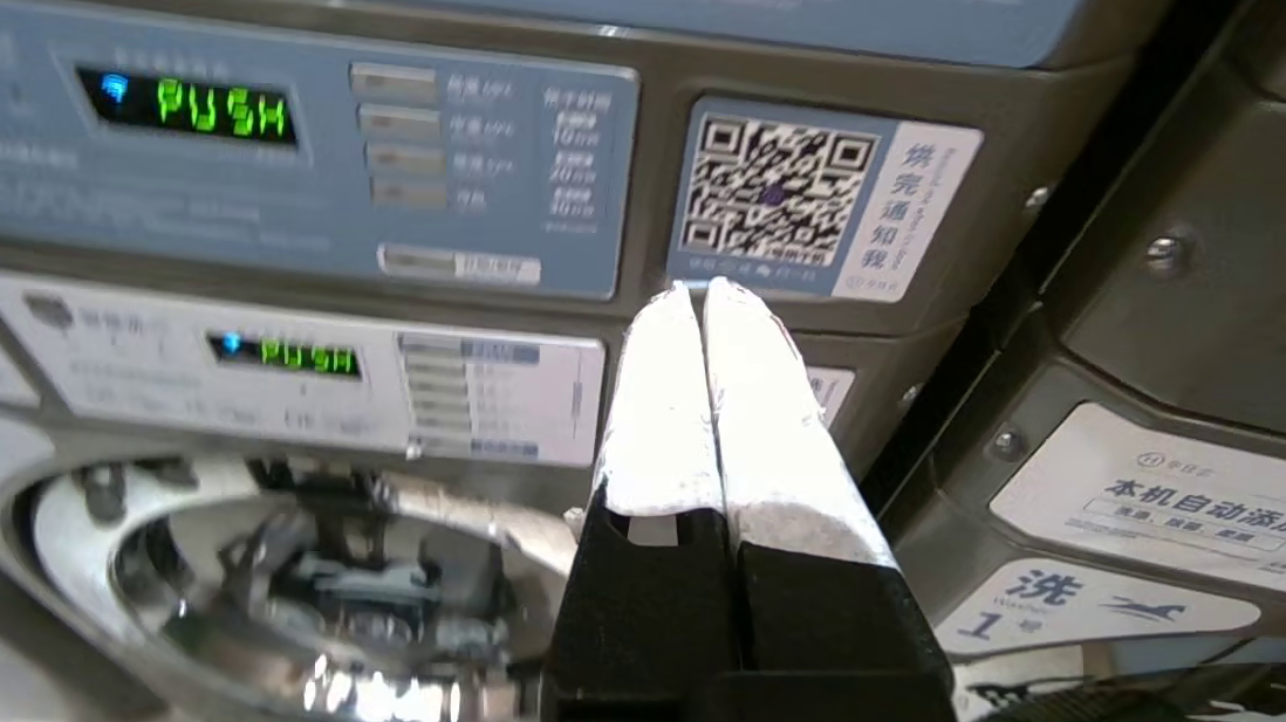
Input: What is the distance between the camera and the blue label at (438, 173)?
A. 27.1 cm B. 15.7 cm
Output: A.
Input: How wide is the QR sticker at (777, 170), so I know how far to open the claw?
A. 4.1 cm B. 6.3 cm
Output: B.
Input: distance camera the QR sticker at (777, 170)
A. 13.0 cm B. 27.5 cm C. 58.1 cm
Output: B.
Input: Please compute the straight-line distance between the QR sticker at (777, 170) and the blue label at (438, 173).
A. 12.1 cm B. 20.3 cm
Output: A.
